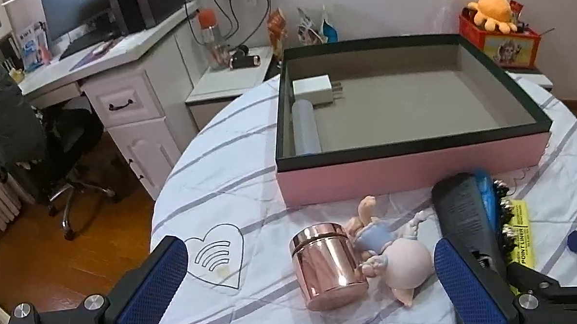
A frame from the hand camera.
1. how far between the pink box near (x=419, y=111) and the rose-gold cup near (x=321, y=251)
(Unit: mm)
roughly 235 mm
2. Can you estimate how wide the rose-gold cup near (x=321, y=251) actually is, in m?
About 0.043 m across.
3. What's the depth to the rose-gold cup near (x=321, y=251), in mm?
Close to 197 mm.
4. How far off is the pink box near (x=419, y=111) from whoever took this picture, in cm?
Its depth is about 35.4 cm.
